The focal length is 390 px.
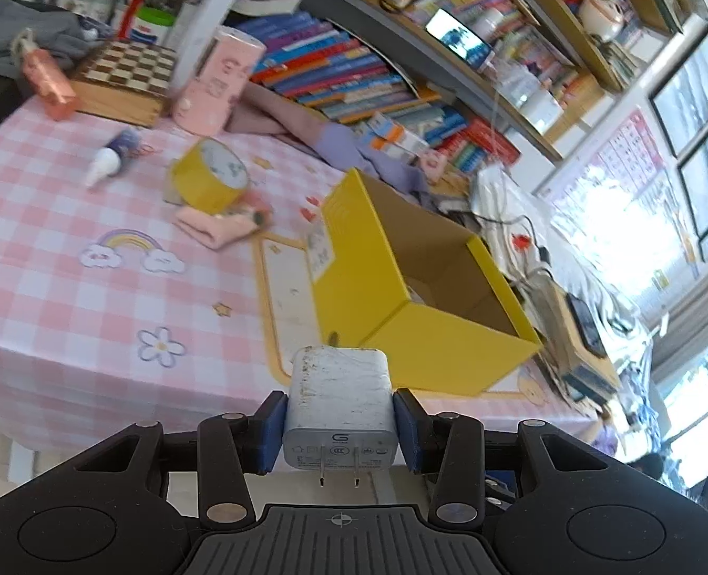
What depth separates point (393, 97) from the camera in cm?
81.8

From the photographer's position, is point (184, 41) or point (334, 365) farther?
point (184, 41)

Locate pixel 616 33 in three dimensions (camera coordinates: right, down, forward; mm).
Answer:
(647, -632, 647)

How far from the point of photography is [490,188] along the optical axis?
0.847 meters

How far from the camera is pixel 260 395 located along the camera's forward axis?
306mm

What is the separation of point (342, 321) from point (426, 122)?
696 mm

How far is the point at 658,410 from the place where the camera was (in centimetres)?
248.9

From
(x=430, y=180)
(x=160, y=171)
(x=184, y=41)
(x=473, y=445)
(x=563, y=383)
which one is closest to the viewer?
(x=473, y=445)

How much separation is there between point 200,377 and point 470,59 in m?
0.794

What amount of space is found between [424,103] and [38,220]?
82.2 cm

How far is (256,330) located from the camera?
351mm

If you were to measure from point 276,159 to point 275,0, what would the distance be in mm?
320

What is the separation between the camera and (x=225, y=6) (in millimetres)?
520

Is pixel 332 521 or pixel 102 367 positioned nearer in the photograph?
pixel 332 521

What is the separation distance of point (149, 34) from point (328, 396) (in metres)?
0.778

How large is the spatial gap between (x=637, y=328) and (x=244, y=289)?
2.807 metres

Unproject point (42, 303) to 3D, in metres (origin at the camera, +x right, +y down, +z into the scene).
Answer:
(-0.235, 0.009, 0.229)

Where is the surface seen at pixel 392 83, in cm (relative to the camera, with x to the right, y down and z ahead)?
(8.9, -45.6, 79.1)

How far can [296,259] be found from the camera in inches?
18.18

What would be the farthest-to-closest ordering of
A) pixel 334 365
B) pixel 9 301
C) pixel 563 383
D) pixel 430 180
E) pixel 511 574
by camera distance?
pixel 430 180 → pixel 563 383 → pixel 9 301 → pixel 334 365 → pixel 511 574

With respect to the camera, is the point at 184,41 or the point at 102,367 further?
the point at 184,41

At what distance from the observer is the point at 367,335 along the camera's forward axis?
1.100 ft

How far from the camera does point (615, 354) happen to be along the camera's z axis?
1.985 m
